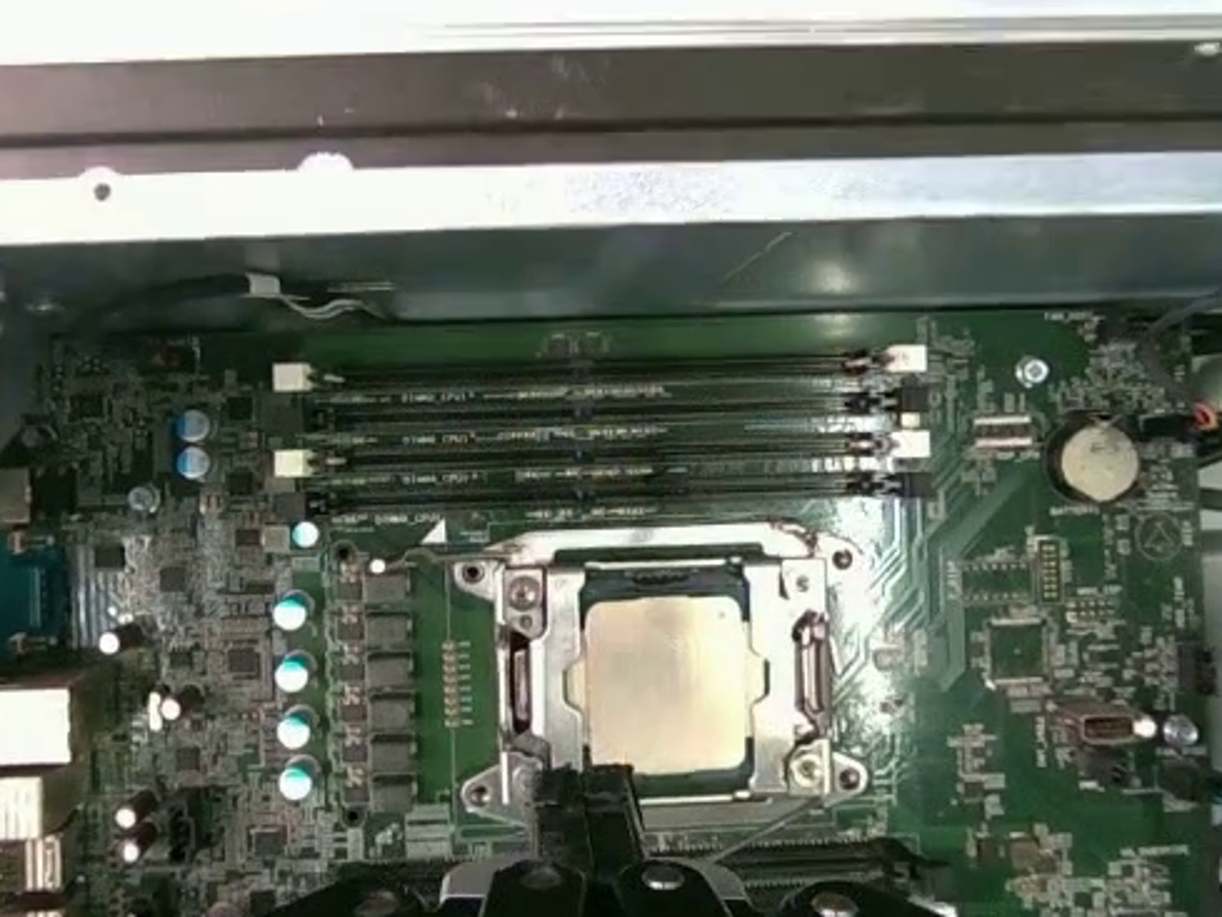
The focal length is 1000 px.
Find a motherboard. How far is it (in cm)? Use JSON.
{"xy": [855, 575], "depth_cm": 25.3}
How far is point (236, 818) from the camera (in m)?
0.25
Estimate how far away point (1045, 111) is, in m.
0.10
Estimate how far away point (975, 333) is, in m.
0.26
